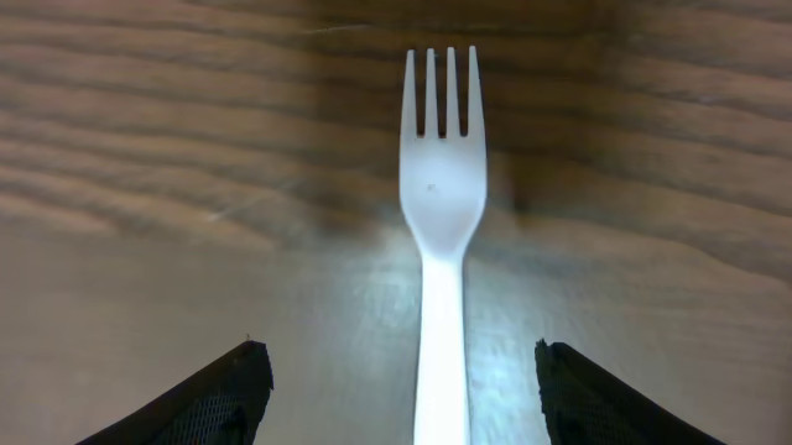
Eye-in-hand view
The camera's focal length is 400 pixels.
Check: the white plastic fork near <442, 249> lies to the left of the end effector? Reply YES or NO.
NO
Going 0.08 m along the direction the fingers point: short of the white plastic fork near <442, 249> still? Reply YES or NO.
NO
